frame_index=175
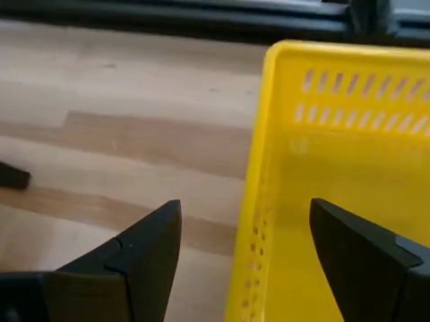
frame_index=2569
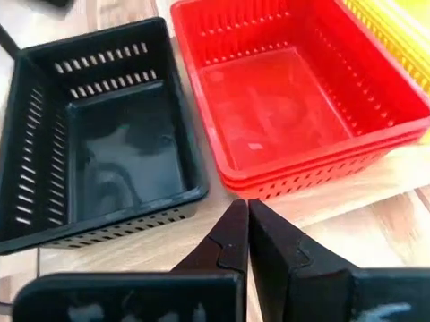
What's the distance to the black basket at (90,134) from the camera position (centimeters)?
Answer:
Depth: 24.5 centimetres.
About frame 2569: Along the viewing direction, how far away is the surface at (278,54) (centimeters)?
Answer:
That's 25.5 centimetres.
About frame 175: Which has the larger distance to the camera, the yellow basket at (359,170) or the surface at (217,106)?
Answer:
The surface at (217,106) is deeper.
